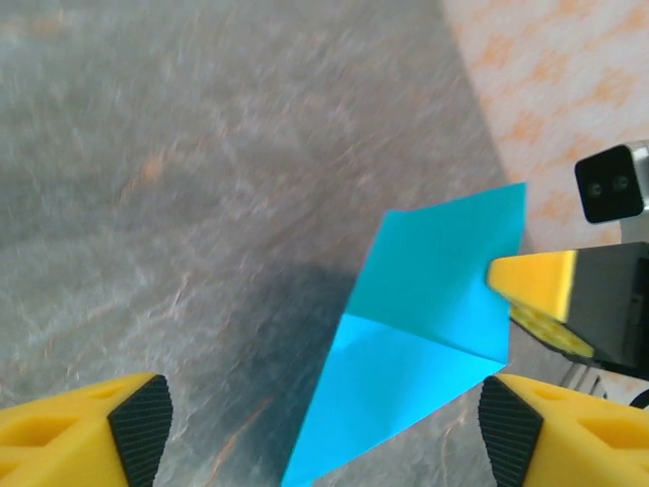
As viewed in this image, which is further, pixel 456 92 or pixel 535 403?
pixel 456 92

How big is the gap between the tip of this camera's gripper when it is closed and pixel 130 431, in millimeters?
42

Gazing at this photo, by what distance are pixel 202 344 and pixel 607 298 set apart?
0.720ft

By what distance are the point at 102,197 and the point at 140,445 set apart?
0.610 feet

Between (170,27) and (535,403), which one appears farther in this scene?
(170,27)

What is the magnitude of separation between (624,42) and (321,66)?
0.469 metres

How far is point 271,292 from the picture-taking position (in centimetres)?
28.8

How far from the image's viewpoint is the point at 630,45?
1.820ft

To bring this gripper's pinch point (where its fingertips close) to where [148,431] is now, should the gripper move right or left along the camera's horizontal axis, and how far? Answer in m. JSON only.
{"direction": "left", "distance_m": 0.038}

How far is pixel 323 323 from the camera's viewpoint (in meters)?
0.312

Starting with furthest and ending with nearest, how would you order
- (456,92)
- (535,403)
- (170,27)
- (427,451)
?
(456,92) > (427,451) > (170,27) > (535,403)

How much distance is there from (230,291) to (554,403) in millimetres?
220

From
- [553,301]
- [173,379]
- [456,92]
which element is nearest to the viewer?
[553,301]

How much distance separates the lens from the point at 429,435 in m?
0.357

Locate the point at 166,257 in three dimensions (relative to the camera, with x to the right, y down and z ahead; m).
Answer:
(-0.094, 0.008, 0.245)

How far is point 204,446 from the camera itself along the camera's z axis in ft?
0.754

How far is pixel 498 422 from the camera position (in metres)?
0.087

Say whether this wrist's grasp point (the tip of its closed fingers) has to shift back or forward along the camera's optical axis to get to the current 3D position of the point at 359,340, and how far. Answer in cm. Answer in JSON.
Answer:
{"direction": "forward", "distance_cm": 10.7}

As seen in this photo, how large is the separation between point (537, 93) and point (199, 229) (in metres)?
0.623

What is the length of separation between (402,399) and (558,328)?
0.084 meters

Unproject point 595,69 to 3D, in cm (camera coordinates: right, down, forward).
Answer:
(40.9, -25.9, 58.6)

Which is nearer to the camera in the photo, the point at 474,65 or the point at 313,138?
the point at 313,138

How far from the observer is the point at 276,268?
0.296m

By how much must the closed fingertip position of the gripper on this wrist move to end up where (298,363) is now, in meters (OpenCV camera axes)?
(-0.016, 0.051, 0.194)

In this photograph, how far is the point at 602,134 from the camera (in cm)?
59.3

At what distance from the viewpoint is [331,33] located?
0.423 metres

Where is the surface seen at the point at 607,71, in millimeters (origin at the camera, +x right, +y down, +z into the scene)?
(420, -252, 576)
